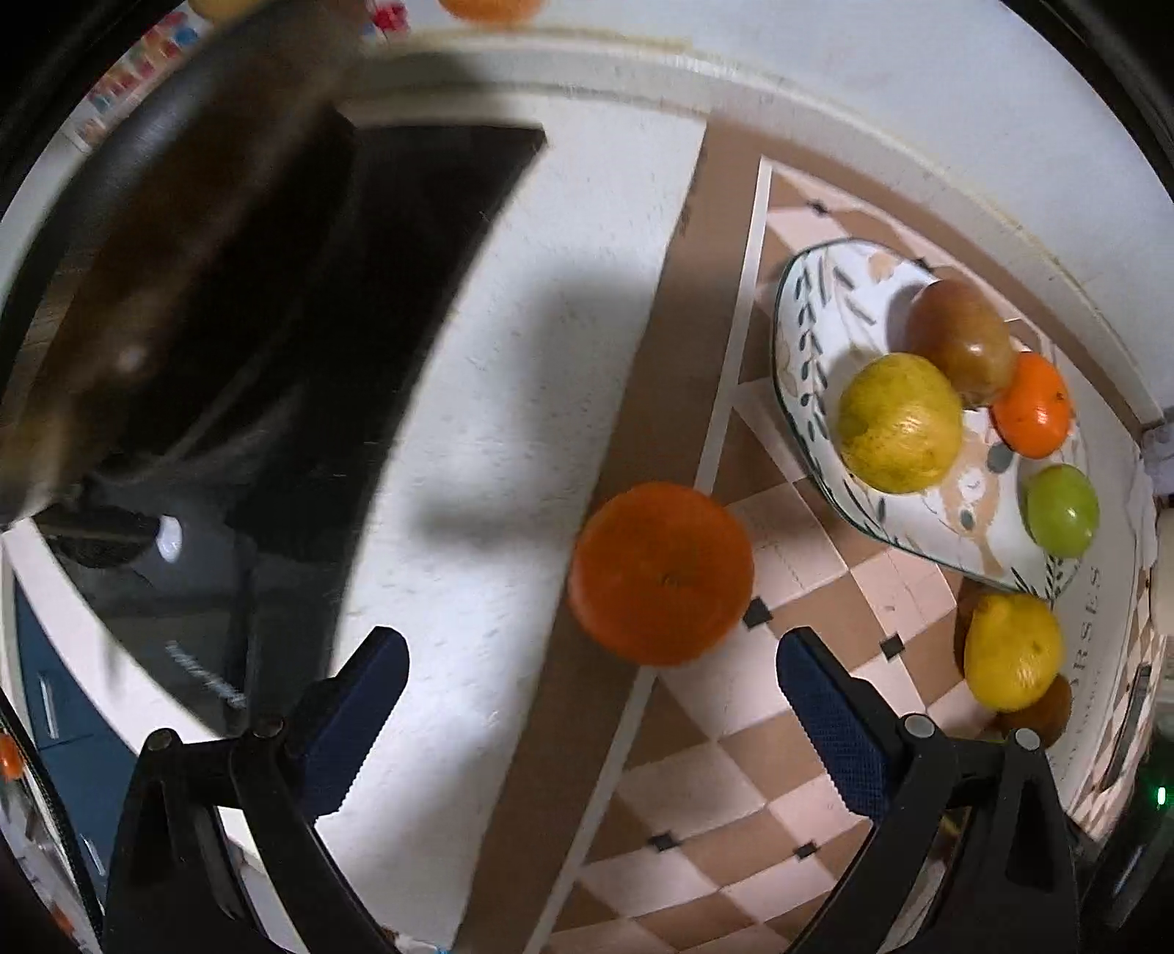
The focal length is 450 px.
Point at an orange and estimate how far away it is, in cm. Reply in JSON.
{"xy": [662, 568], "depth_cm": 13.4}
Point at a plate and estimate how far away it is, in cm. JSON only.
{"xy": [841, 299], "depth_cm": 18.7}
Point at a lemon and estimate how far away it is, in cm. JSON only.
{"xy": [899, 428], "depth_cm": 13.5}
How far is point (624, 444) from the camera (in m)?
0.19
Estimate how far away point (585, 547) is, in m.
0.15
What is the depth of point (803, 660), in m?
0.09
